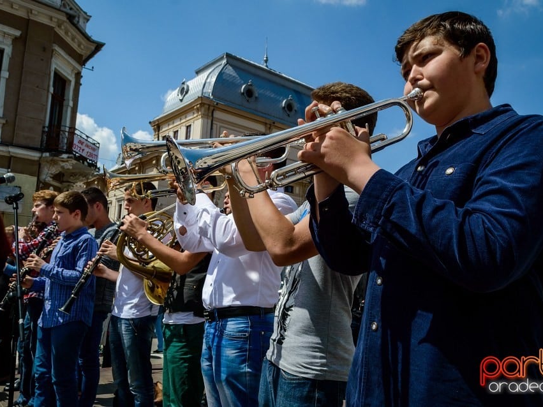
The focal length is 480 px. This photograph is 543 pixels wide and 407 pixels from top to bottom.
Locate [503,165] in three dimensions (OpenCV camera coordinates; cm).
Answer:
(57, -9, 118)

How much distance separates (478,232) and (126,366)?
377 cm

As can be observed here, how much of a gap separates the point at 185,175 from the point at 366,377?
1287mm

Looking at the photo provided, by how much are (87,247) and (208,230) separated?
2057 millimetres

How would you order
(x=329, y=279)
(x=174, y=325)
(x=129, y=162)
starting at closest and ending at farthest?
(x=329, y=279), (x=174, y=325), (x=129, y=162)

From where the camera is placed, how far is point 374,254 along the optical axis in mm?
1448

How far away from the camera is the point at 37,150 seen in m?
15.2

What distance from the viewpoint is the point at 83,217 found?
15.4 feet

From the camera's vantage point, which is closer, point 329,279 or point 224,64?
point 329,279

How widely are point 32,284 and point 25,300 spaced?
68cm

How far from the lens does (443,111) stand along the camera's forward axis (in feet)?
4.78

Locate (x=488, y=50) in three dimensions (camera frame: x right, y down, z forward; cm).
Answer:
(66, -47, 146)

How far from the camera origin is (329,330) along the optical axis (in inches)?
81.5

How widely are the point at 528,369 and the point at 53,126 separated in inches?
686

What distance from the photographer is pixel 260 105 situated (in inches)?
1376

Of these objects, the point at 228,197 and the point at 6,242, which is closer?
the point at 228,197

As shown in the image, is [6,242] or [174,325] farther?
[6,242]

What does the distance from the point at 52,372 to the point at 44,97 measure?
13.5 m

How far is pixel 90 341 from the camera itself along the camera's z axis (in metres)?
4.76

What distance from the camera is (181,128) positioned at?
3286 cm

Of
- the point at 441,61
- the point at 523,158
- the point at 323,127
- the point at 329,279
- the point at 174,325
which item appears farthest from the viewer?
the point at 174,325

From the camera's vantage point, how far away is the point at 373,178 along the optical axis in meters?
1.24

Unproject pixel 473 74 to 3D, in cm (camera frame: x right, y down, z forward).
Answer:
(62, -39, 145)
